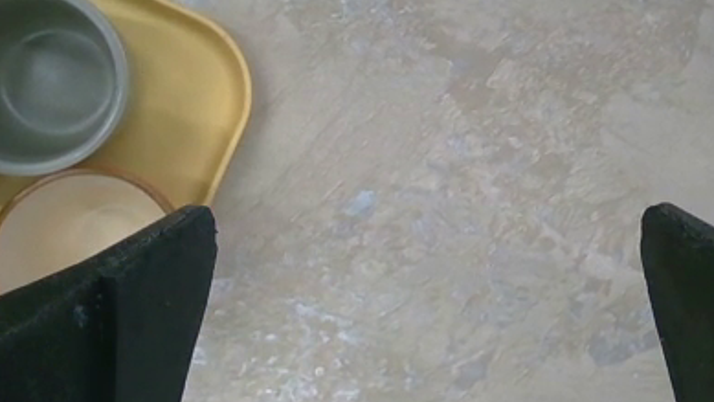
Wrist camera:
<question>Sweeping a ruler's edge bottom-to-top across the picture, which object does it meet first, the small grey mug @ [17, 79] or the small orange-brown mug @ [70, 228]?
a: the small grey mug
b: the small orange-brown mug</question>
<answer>b</answer>
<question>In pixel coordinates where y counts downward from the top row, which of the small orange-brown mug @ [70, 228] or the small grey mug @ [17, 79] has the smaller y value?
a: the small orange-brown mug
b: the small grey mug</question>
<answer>b</answer>
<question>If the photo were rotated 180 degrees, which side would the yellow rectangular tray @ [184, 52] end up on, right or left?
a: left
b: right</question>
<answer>b</answer>
